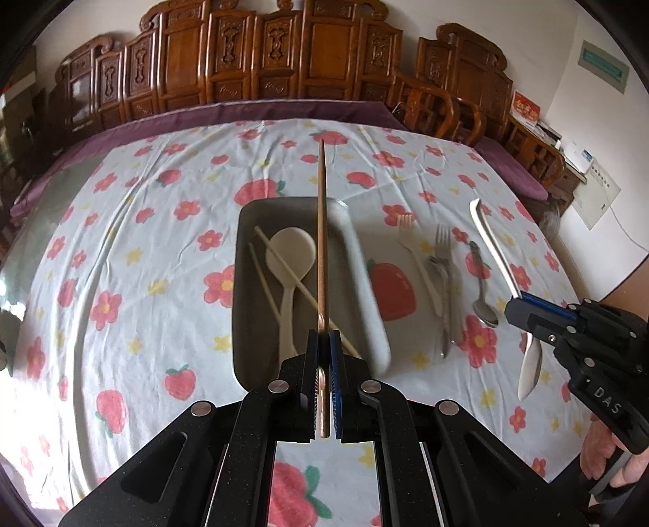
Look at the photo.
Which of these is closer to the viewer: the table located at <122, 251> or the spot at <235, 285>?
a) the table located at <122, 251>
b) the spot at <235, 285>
b

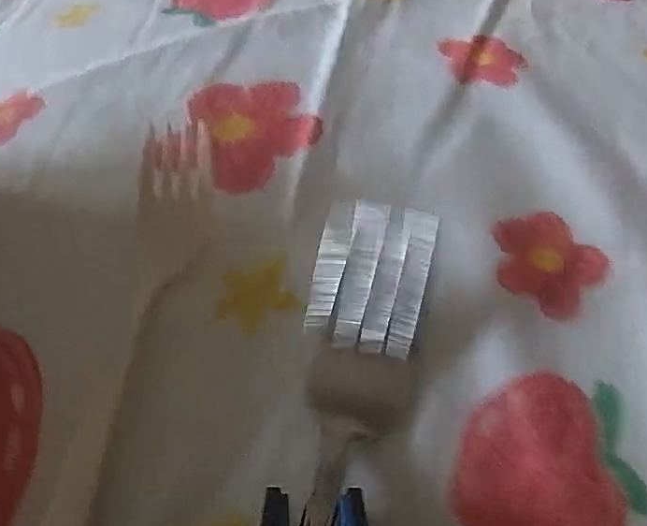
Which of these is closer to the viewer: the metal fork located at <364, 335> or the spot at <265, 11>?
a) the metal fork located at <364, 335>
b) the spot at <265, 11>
a

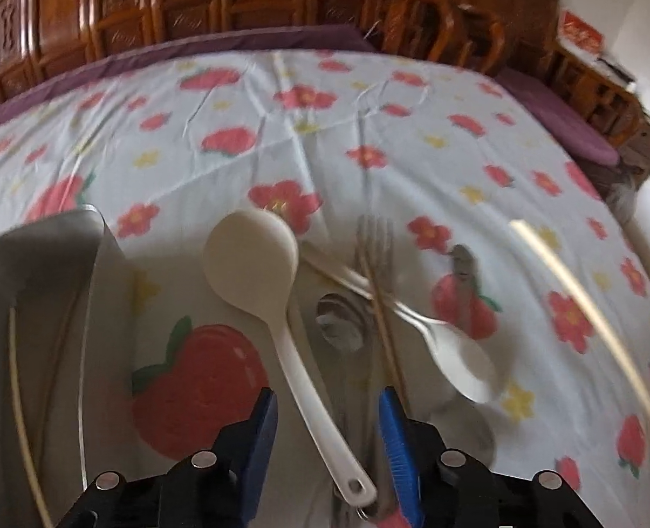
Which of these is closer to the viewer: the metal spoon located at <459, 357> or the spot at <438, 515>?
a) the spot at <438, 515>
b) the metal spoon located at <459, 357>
a

